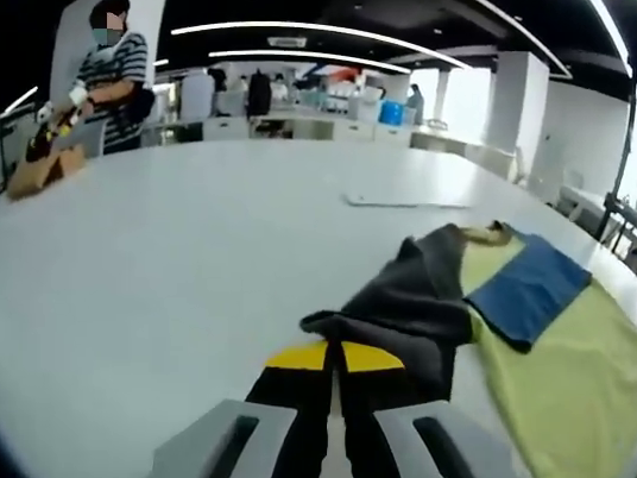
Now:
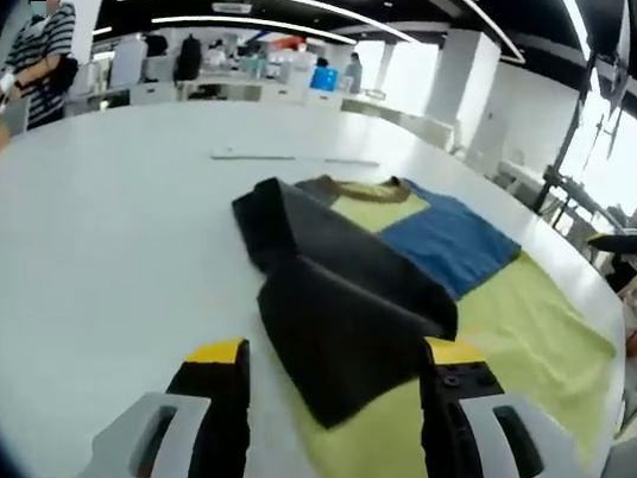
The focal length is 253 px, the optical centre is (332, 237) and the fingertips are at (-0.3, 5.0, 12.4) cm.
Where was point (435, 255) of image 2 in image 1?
[537, 285]
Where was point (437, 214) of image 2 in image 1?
[532, 252]
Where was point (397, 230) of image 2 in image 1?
[509, 268]
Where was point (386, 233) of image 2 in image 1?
[502, 271]
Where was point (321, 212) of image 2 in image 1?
[457, 258]
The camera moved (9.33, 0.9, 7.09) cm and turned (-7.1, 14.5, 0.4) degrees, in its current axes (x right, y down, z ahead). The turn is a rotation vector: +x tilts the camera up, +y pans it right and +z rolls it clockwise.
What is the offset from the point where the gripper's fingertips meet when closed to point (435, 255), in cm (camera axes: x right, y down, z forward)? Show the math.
Same point in image 1: (537, 285)
Lens distortion: too large to triangulate
Estimated depth ≈ 22.8 cm
Right of the camera ≈ 9.9 cm
Down from the camera ≈ 1.7 cm
From the fingertips = (right, down, depth) - fingertips = (9.9, 1.7, 22.8) - (-0.3, 5.0, 12.4) = (10.2, -3.3, 10.4) cm
Between the fingers? no
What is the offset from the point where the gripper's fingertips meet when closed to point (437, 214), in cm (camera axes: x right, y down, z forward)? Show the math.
Same point in image 1: (532, 252)
Lens distortion: too large to triangulate
Estimated depth ≈ 30.6 cm
Right of the camera ≈ 13.6 cm
Down from the camera ≈ -2.9 cm
From the fingertips = (right, down, depth) - fingertips = (13.6, -2.9, 30.6) - (-0.3, 5.0, 12.4) = (13.9, -7.9, 18.2) cm
Between the fingers? no
